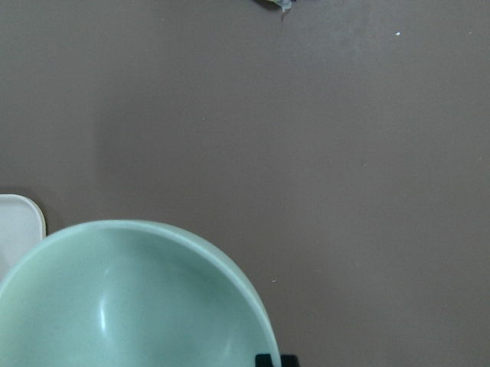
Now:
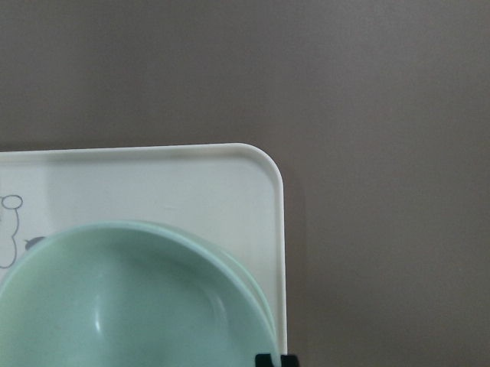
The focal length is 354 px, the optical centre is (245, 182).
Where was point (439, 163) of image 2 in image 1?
[153, 211]
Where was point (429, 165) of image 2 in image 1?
[146, 213]
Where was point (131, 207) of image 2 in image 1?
out of view
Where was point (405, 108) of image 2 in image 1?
[130, 171]
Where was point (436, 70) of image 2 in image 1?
[150, 145]
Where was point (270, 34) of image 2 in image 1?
[43, 115]
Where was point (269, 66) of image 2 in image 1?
[41, 138]
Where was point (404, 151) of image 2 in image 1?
[130, 201]
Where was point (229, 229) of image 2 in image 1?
[13, 255]
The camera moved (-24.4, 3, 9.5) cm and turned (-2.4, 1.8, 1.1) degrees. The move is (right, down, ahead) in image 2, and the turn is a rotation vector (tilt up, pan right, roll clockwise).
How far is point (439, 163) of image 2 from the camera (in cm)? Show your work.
Same point in image 1: (153, 211)
Lens distortion: small
Corrected for the turn = (153, 211) rotated by (2.4, -1.8, -1.1) degrees = (142, 198)
Parallax in x = 142 - 439 = -297 px
Pixels from centre = 142 - 245 = -103 px
Depth = (focal length * move right - pixels from centre * move ahead) / parallax = (354 * (-24.4) - (-103) * 9.5) / (-297) = (-8637.6 - (-978.5)) / (-297) = -7659.1 / (-297) = 25.8 cm
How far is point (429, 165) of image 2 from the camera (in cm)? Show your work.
Same point in image 1: (146, 213)
Lens distortion: small
Corrected for the turn = (146, 213) rotated by (2.4, -1.8, -1.1) degrees = (135, 200)
Parallax in x = 135 - 429 = -294 px
Pixels from centre = 135 - 245 = -110 px
Depth = (focal length * move right - pixels from centre * move ahead) / parallax = (354 * (-24.4) - (-110) * 9.5) / (-294) = (-8637.6 - (-1045)) / (-294) = -7592.6 / (-294) = 25.8 cm
